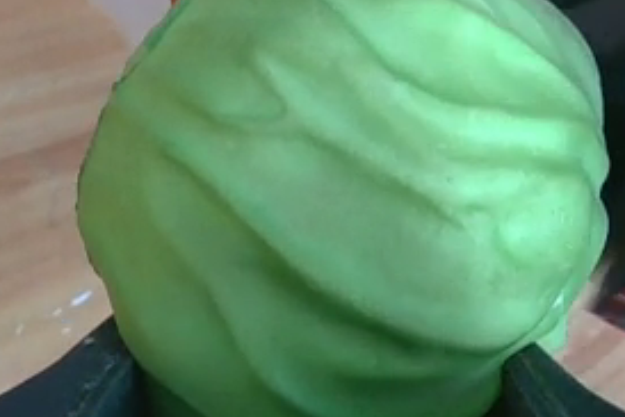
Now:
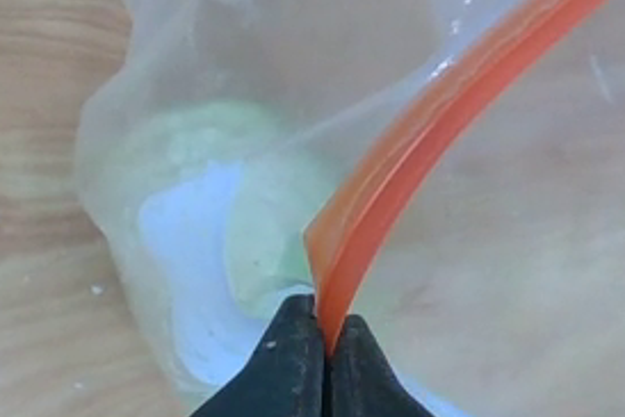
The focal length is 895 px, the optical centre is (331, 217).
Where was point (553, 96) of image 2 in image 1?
hidden
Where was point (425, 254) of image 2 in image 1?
hidden
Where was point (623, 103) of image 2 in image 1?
hidden
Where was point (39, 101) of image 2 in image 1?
out of view
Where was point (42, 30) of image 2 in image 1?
out of view
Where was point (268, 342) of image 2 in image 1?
on the gripper
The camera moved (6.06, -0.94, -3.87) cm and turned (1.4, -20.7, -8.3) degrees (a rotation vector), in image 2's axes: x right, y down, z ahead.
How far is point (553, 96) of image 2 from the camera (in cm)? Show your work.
Match in image 1: hidden, so can't triangulate
Estimated depth ≈ 45.6 cm
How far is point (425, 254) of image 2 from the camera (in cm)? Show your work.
Match in image 1: hidden, so can't triangulate
Estimated depth ≈ 42.5 cm
